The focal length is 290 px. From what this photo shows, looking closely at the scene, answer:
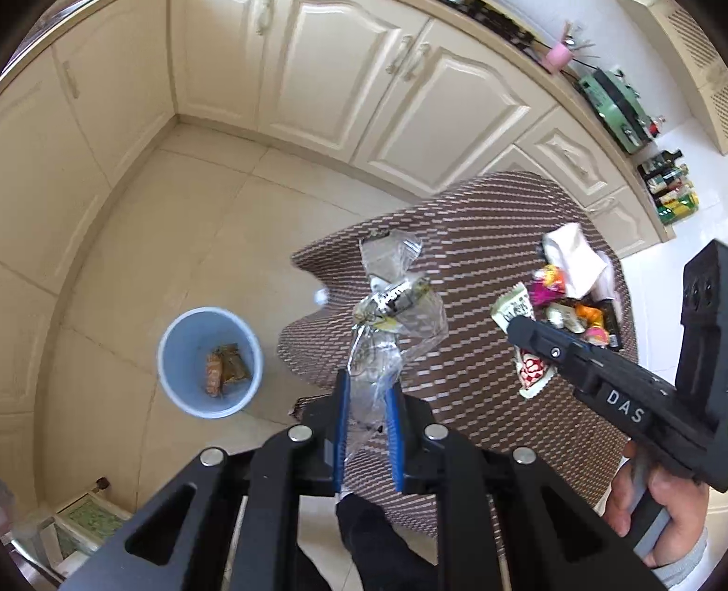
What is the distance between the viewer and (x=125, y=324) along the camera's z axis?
0.673m

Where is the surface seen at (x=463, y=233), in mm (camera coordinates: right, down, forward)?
(98, -62, 271)

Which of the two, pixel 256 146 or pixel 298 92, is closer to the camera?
pixel 298 92

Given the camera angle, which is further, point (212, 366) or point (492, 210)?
point (212, 366)

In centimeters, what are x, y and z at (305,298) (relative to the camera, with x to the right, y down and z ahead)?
(-18.6, 0.9, 90.7)

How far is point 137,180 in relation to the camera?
78.5 cm

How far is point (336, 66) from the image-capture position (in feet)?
2.049

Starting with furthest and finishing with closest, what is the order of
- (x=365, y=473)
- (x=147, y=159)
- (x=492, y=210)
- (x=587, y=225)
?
(x=147, y=159)
(x=587, y=225)
(x=365, y=473)
(x=492, y=210)

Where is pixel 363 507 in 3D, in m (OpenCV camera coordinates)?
(-0.002, 0.561, 0.612)

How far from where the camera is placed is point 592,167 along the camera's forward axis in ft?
2.069

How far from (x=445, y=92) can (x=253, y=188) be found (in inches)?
28.42

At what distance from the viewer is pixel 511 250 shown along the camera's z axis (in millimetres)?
292

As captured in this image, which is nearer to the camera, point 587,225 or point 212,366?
point 587,225

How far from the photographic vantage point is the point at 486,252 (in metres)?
0.274

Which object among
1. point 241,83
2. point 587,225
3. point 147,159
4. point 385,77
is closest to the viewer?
point 587,225

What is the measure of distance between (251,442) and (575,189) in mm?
1333

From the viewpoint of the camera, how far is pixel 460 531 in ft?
0.137

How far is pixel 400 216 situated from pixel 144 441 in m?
0.936

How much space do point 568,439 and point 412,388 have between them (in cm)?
23.1

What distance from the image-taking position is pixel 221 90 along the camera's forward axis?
73.2 centimetres

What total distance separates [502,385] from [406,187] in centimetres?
96.1

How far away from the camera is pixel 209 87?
0.717 metres

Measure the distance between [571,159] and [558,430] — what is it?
2.707ft
